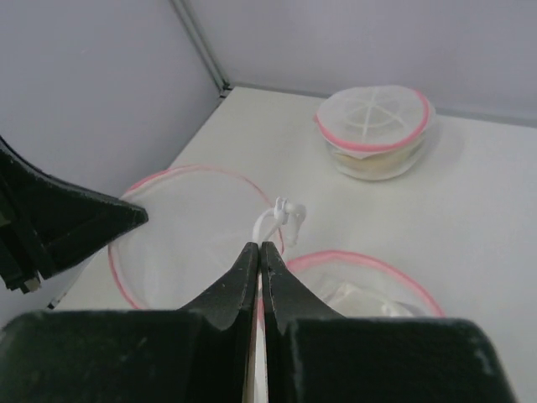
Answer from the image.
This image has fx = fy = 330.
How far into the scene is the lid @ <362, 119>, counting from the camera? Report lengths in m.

0.477m from the camera.

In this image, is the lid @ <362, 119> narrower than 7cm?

Nope

